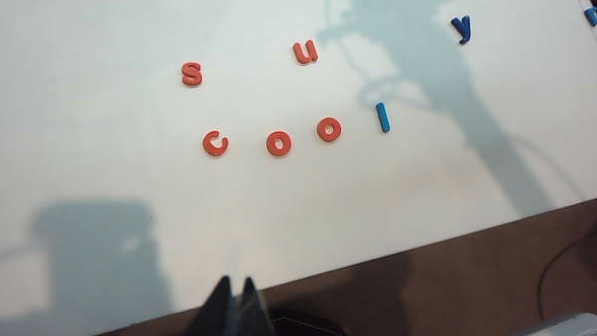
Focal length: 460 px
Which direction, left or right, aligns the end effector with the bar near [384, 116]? right
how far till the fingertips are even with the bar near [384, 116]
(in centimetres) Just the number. 36.1
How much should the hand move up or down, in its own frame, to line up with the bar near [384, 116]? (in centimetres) down: 16.3
